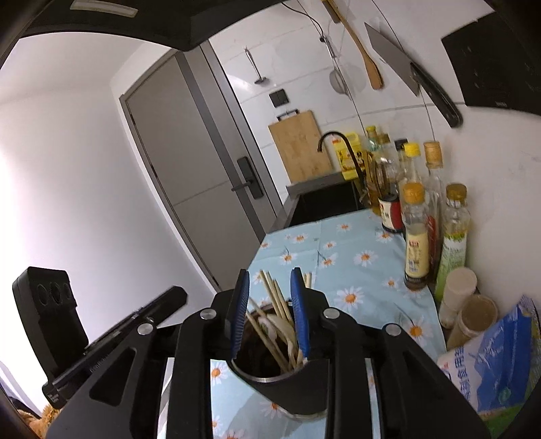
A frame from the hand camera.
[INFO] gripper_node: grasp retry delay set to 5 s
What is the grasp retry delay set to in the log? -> The grasp retry delay is set to 5 s.
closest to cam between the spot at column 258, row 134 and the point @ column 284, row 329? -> The point @ column 284, row 329.
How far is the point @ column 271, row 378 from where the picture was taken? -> ~0.141 meters.
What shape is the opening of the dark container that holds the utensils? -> The opening is round.
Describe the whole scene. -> The camera looks along a kitchen counter covered with a light blue daisy pattern, where a dark pot holds several pale utensils and bottles stand along the right side. A wooden cutting board leans against the white tiled wall at the back, with utensils hanging above it and a grey door to the left. Black gripper parts reach into the view from the bottom and left.
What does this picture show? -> A tilted view of a kitchen counter with a daisy-patterned covering, a dark container of utensils, a row of bottles, and black gripper parts in the foreground.
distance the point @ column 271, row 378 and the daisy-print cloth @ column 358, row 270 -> ~0.362 meters.
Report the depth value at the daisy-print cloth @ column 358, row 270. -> ~0.438 meters.
